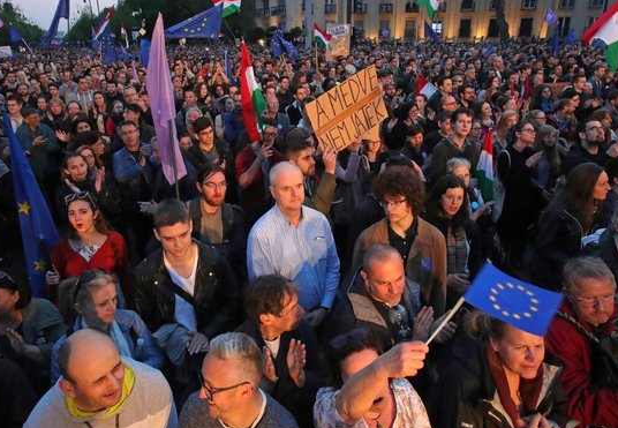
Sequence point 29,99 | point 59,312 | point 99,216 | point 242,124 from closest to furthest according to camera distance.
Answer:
point 59,312
point 99,216
point 242,124
point 29,99

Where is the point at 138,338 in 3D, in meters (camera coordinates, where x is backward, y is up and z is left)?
(-3.05, -0.80, 1.10)

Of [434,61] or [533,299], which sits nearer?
[533,299]

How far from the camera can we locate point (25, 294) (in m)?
3.06

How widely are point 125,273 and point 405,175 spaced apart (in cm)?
236

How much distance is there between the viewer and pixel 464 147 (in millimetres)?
5788

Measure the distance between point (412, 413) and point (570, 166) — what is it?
15.0ft

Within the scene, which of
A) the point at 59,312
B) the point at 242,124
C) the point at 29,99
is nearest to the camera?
the point at 59,312

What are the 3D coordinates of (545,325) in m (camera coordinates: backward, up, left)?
(-1.84, -0.43, -0.91)

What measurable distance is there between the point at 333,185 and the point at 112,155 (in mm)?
3565

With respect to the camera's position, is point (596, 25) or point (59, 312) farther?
point (596, 25)

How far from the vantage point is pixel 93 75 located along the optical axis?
1315 centimetres

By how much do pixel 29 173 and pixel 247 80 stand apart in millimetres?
2930

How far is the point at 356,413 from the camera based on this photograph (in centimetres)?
181

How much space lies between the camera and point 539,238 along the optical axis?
3.98 metres

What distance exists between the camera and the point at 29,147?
21.7 ft

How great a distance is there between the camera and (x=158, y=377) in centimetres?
233

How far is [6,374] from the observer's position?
2454mm

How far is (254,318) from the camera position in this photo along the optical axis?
264 centimetres

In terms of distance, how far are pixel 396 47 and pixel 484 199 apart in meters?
30.6

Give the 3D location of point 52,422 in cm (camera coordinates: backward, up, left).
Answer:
(-207, -92, 113)

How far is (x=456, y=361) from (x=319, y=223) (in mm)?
1673

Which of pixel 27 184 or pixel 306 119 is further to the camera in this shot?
pixel 306 119
